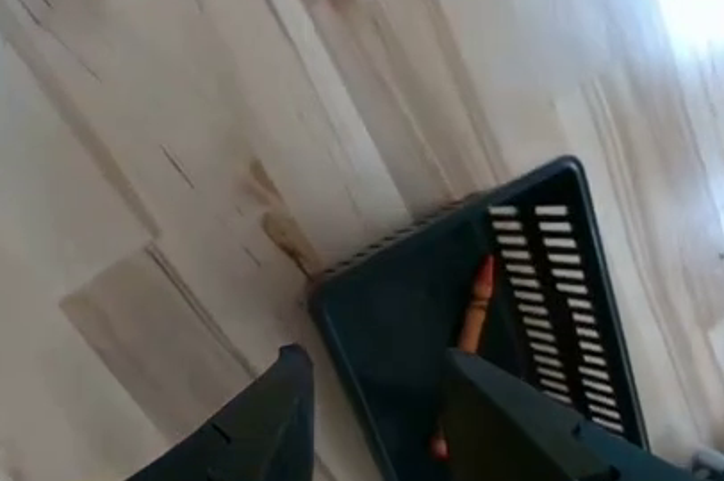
How far sideways must you move the gripper to be aligned with the black basket at <389, 298>?
Answer:
Right by 1.3 cm.
How far ahead of the fingertips, in the direction they point, is the black basket at <389, 298>?
Answer:
13.0 cm.
